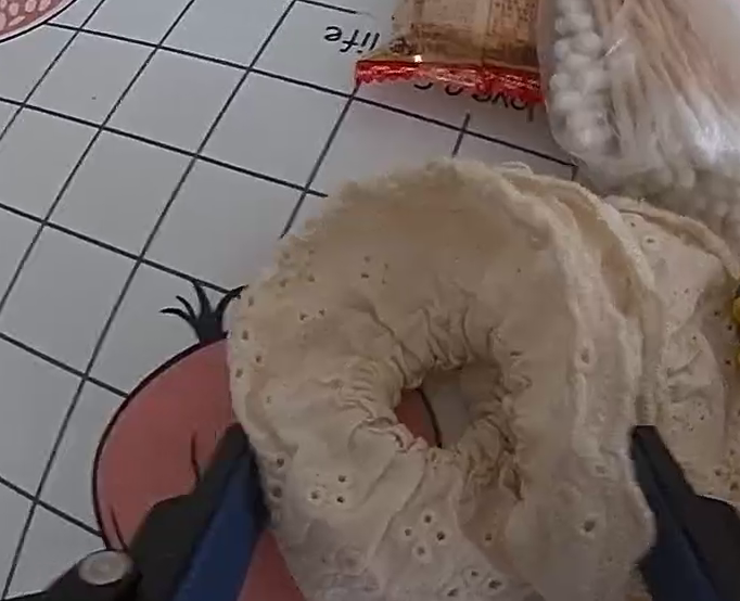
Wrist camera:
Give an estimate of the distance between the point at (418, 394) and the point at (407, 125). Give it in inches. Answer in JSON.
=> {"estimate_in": 2.8}
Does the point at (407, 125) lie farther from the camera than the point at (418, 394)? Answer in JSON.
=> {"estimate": true}
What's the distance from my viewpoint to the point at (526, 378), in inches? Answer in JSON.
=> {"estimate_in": 4.0}
